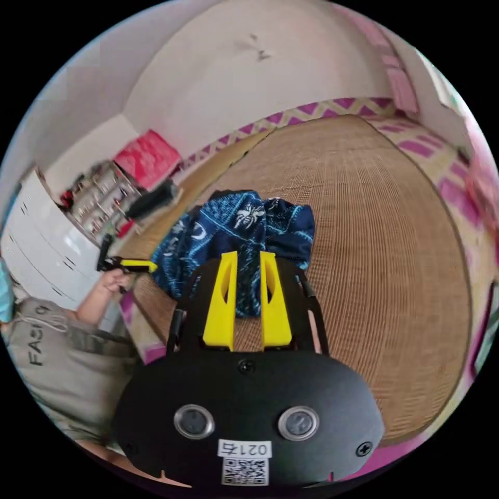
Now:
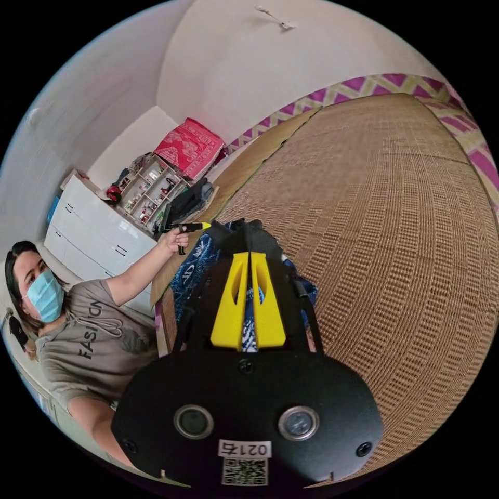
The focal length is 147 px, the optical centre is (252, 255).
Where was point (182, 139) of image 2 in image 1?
[142, 149]
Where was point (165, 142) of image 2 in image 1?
[124, 150]
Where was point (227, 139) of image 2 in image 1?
[185, 154]
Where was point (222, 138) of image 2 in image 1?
[179, 152]
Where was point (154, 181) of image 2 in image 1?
[107, 190]
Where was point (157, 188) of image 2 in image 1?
[110, 198]
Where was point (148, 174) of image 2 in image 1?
[103, 182]
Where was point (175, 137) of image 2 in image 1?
[135, 147]
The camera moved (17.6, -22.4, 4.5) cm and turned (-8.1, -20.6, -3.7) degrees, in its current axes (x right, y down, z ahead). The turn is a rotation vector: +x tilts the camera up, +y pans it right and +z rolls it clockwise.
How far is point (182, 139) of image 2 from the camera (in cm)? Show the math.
Same point in image 1: (142, 149)
Lens distortion: too large to triangulate
Depth ≈ 278.9 cm
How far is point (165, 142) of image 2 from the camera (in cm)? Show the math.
Same point in image 1: (124, 150)
Lens distortion: too large to triangulate
Depth ≈ 266.3 cm
